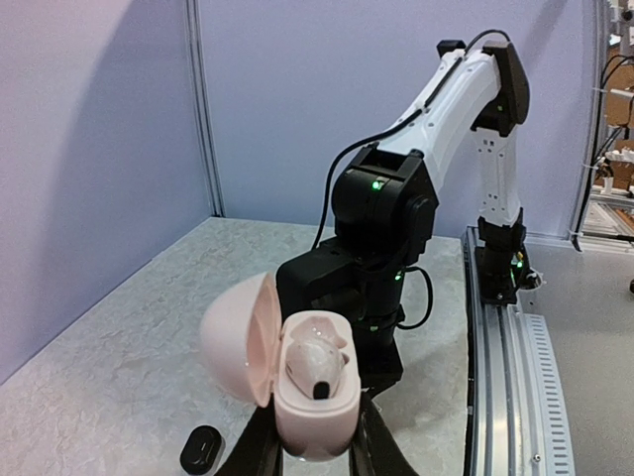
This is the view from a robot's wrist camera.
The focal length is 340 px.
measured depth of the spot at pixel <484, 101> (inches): 12
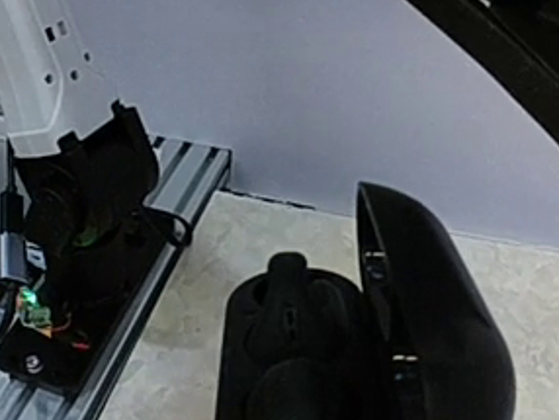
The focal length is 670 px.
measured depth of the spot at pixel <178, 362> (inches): 18
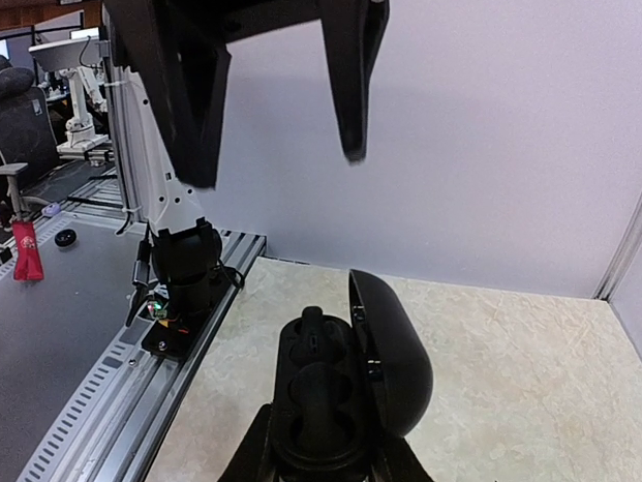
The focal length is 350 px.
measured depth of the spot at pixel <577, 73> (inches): 16
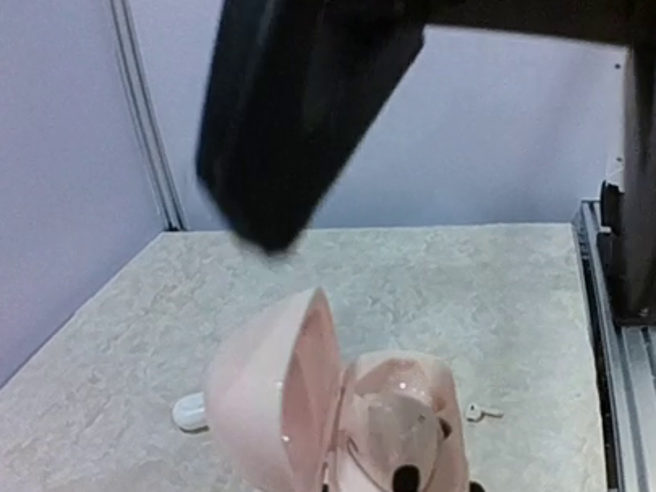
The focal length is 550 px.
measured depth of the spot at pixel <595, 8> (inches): 4
